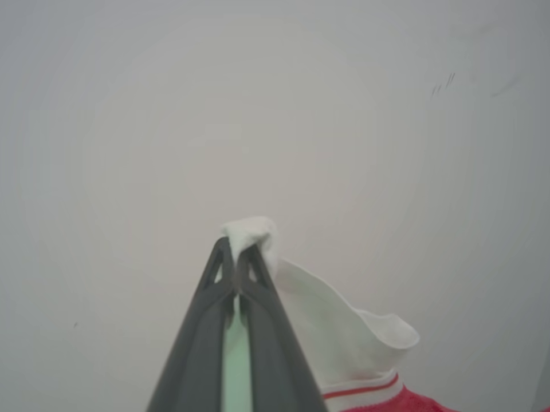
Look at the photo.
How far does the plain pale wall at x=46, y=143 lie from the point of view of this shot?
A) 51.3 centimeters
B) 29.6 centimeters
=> B
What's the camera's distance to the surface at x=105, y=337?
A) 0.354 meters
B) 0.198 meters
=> A
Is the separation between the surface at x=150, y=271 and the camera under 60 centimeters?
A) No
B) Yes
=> B
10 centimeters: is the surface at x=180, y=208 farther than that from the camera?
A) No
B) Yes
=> B
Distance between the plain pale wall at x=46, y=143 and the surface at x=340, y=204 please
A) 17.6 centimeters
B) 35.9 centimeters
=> B
